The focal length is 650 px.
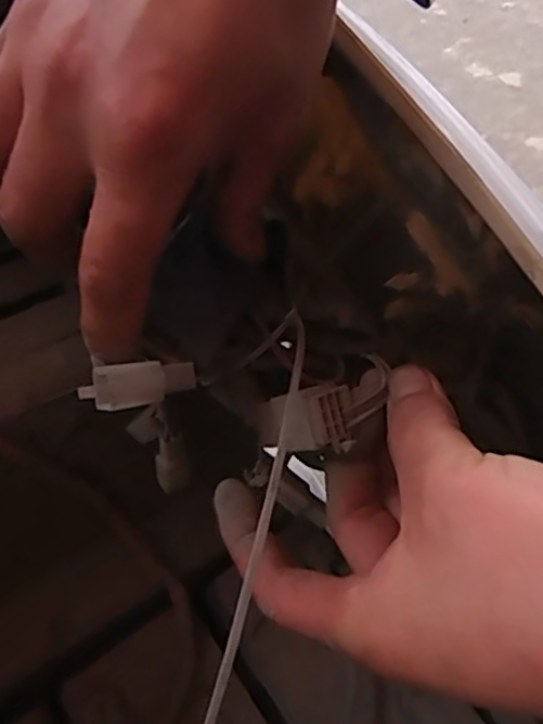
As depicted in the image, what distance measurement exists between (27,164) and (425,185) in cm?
19.9

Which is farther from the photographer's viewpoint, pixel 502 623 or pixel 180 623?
pixel 180 623

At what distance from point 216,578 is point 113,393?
19.1 centimetres

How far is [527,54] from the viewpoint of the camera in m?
1.571

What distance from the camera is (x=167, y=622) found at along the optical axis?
33.4cm

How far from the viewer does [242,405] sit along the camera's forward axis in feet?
0.813

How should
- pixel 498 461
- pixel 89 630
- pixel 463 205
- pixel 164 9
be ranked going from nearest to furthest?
pixel 164 9
pixel 498 461
pixel 463 205
pixel 89 630

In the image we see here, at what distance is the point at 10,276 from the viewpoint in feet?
0.901

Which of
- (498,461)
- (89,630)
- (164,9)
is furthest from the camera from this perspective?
(89,630)

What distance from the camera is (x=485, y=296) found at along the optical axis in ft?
1.063

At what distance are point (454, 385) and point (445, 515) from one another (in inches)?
4.88

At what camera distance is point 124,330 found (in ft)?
0.650

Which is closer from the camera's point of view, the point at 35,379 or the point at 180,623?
the point at 35,379

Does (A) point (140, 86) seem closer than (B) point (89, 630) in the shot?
Yes

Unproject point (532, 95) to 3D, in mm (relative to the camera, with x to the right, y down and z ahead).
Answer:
(607, -618, 1467)

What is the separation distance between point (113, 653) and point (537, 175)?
4.200 ft

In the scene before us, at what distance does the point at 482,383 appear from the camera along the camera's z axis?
0.287m

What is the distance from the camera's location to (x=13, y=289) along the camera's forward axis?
27.2 cm

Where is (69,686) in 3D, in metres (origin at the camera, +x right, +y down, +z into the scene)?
(-0.094, 0.151, 0.317)

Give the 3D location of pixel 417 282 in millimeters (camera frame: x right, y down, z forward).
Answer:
(83, -45, 365)

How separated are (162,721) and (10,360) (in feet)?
0.572

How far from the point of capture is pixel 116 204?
170mm
